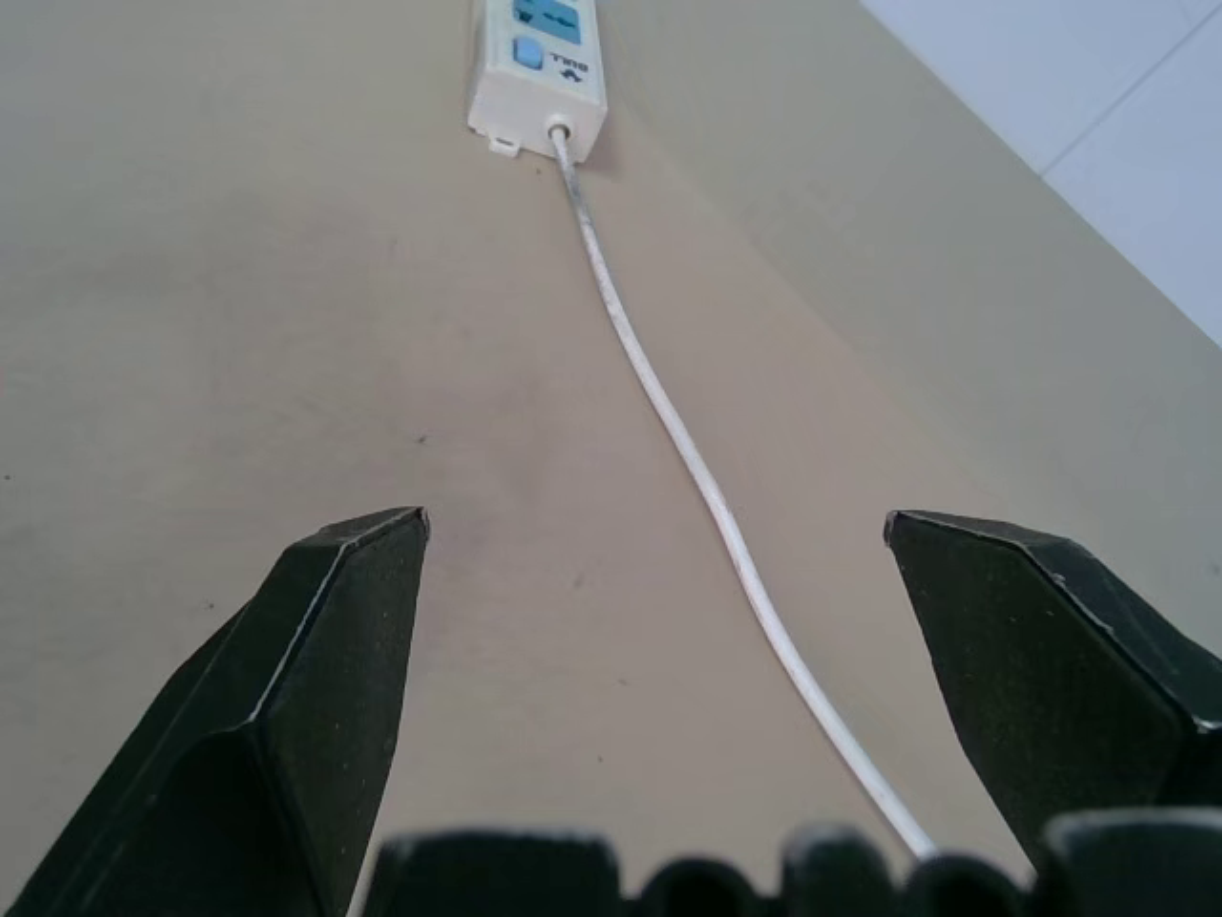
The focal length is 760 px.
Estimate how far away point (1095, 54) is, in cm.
59.0
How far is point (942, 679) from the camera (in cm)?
9.0
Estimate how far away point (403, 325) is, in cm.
29.0
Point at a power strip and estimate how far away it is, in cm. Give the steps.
Pixel: (537, 56)
Edge pixels: (470, 81), (602, 81)
Span in the image = 602 - 470 = 132 px
True span ≈ 6.3 cm
Distance from the camera = focal length · true span / span in the image = 760 · 6.3 / 132 = 36.3 cm
